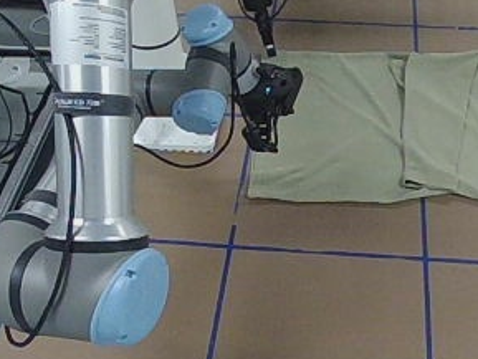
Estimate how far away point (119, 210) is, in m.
0.686
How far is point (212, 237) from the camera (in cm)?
126.8
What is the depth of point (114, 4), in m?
0.640
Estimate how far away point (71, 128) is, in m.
0.654
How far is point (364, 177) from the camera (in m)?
1.364
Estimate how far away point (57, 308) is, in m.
0.683
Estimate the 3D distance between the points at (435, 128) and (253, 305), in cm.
64.0
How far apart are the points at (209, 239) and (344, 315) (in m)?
0.331
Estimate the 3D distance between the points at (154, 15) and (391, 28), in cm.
73.1
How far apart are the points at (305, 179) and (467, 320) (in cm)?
47.0
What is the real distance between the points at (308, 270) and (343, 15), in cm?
87.7
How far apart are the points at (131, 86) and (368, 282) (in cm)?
64.8
